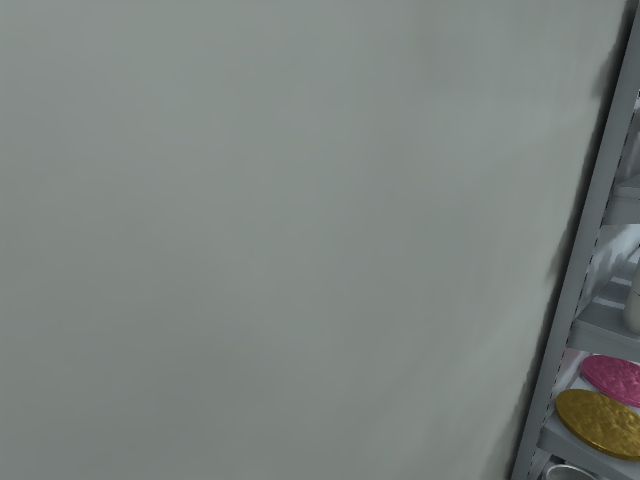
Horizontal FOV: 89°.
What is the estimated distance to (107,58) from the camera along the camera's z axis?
0.178 metres

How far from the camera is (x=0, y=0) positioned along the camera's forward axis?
0.149 m

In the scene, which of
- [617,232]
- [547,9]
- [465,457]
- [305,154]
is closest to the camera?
[305,154]

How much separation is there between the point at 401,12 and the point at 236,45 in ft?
0.573

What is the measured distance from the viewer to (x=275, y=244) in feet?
0.916

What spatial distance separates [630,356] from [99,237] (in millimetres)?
1158

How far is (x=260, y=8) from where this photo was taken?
0.221m

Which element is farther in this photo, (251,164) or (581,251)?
(581,251)

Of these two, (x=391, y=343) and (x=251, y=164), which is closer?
(x=251, y=164)

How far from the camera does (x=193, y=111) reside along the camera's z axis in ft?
0.694

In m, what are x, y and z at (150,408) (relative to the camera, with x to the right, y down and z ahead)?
(-0.129, 0.128, 0.246)

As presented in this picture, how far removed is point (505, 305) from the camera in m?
0.690

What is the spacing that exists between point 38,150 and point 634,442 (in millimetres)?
1475

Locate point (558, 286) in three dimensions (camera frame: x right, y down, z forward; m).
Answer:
(0.686, 0.134, 0.933)

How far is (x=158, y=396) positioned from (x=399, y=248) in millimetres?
286

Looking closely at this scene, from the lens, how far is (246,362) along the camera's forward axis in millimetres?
293

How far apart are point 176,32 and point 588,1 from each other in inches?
27.96

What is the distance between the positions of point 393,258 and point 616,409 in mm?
1229

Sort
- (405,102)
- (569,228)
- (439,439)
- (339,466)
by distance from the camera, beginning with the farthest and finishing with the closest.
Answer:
(569,228) > (439,439) > (339,466) > (405,102)

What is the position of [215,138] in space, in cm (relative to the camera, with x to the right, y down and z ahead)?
(-7.2, -7.0, 22.5)

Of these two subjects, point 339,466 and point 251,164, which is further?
point 339,466

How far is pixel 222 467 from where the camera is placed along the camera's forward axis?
0.307 meters

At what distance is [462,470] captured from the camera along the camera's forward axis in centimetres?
80.9
